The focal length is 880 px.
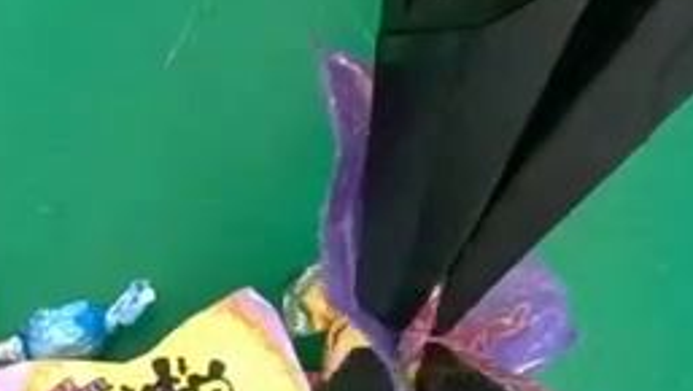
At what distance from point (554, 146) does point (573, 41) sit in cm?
1.3

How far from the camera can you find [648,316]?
0.278m

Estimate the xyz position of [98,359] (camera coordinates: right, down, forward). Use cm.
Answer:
(-7.1, 4.7, 24.7)

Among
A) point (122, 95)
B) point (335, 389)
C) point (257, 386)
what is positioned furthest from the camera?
point (122, 95)

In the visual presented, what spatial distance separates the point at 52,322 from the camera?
234 millimetres

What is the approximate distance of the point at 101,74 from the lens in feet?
0.891

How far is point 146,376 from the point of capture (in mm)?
216

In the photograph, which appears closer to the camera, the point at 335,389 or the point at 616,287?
the point at 335,389

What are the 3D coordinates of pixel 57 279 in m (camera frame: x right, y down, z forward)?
(-0.084, 0.024, 0.252)

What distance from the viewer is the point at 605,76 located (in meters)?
0.102

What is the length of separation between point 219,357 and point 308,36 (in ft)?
0.371

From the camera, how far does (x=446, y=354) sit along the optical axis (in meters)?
0.101

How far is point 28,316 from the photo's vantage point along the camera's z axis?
248 mm

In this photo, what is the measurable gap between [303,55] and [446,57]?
0.186 m

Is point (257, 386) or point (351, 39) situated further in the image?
point (351, 39)

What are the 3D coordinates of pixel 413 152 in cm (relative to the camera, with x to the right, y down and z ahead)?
(0.8, -0.5, 10.5)

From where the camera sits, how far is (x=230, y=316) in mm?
230

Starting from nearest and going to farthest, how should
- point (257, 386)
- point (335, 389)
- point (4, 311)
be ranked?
point (335, 389)
point (257, 386)
point (4, 311)

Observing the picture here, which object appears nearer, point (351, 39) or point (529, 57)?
point (529, 57)

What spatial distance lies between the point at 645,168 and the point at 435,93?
0.683 ft

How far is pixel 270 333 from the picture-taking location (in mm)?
232

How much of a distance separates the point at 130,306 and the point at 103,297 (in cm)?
1.9
